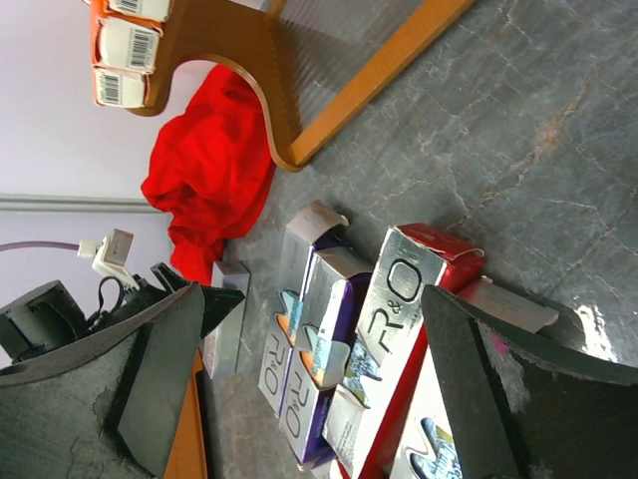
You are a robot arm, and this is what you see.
the depth move for the box at pixel (x=420, y=256) to reach the red cloth at pixel (x=209, y=179), relative to the camera, is farther
Toward the box at pixel (x=420, y=256), the red cloth at pixel (x=209, y=179) must move in the image in this vertical direction: down.
From the camera's view, the red cloth at pixel (x=209, y=179) is located, with respect to the hand, on the left.
